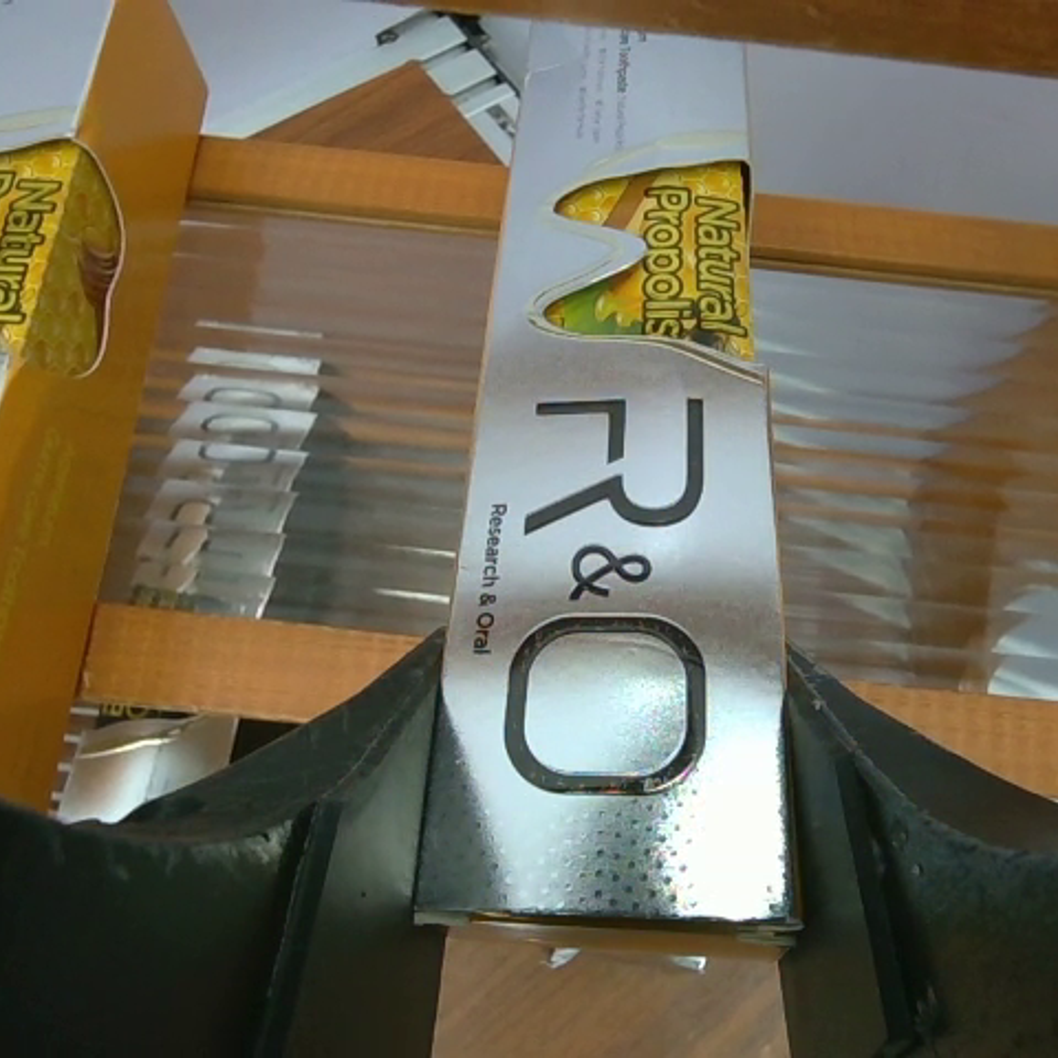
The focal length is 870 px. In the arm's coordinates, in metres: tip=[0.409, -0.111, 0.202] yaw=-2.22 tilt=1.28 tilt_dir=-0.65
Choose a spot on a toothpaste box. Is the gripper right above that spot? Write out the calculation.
Toothpaste box: pixel (49, 115)
Going straight down, the gripper lands at: (609, 646)
Error right in the picture ≈ -0.112 m
Error up in the picture ≈ 0.102 m
Picture right, in the arm's axes = (cos(yaw), sin(yaw)) = (cos(-2.22), sin(-2.22)) = (-0.605, -0.797)
Picture up, in the arm's axes = (-sin(yaw), cos(yaw)) = (0.797, -0.605)
Move = error right × picture right + error up × picture up = -0.112 × (-0.605, -0.797) + 0.102 × (0.797, -0.605) = (0.149, 0.028) m
Goal = tip + move = (0.409, -0.111) + (0.149, 0.028) = (0.558, -0.083) m
Distance to move = √(0.149² + 0.028²) = 0.152 m
Lined up (within 0.02 m)? 0.152 ≥ 0.02, so no
